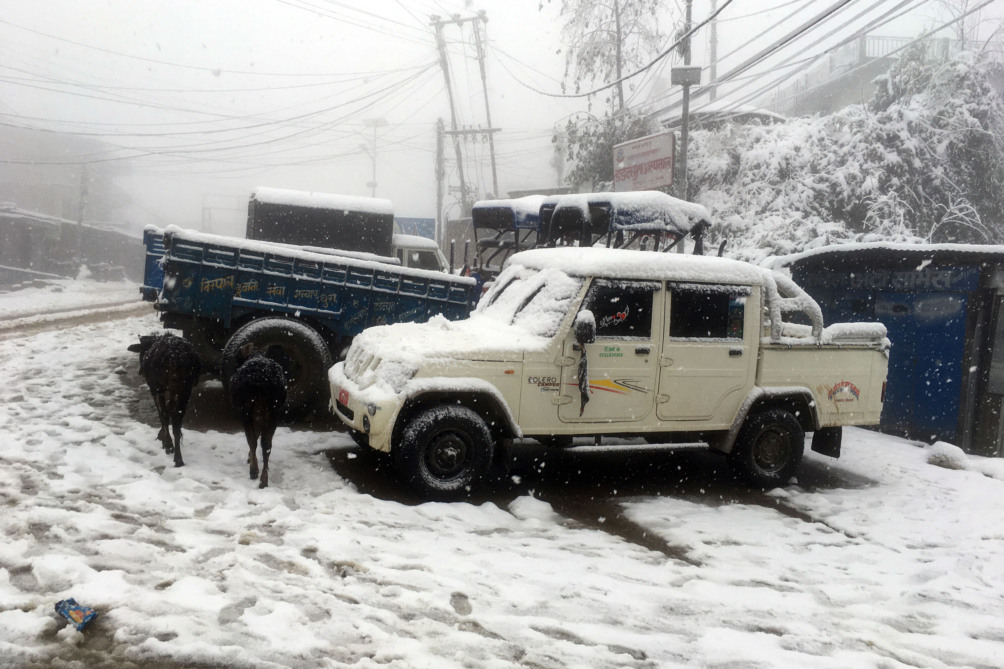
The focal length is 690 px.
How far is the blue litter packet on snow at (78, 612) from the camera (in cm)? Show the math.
Opposite edges: (60, 600), (88, 623)
Real size ~ 15.5 cm
Size in pixels = sqrt((88 - 60)**2 + (623 - 600)**2) = 36 px
Distance = focal length * real size / size in pixels = 690 * 15.5 / 36 = 297.1 cm
